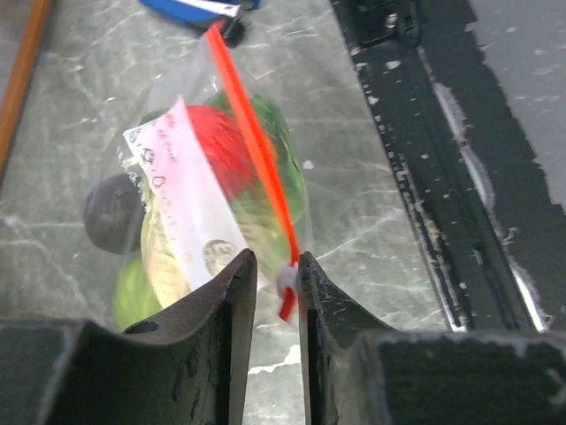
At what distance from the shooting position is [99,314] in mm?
399

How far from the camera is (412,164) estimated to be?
0.347 metres

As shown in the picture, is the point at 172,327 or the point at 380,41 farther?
the point at 380,41

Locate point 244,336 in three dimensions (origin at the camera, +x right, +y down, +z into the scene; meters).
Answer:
(-0.012, 0.038, 0.119)

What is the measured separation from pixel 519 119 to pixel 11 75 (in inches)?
22.78

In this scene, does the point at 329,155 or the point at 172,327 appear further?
the point at 329,155

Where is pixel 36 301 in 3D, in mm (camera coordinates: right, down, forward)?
(-271, 98, 424)

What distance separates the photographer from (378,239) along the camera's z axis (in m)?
0.341

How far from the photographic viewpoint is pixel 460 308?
0.310 m

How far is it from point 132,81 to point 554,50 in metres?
0.442

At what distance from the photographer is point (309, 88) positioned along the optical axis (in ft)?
1.293

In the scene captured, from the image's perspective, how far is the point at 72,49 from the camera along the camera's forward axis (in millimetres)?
500

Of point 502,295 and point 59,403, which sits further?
point 502,295

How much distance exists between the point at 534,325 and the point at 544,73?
21.9 centimetres

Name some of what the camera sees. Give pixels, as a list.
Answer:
- orange-red zipper (250, 134)

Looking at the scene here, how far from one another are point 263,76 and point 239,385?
36.2cm

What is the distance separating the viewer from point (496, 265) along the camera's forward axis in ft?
1.013

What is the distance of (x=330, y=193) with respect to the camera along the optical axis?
36.3 cm
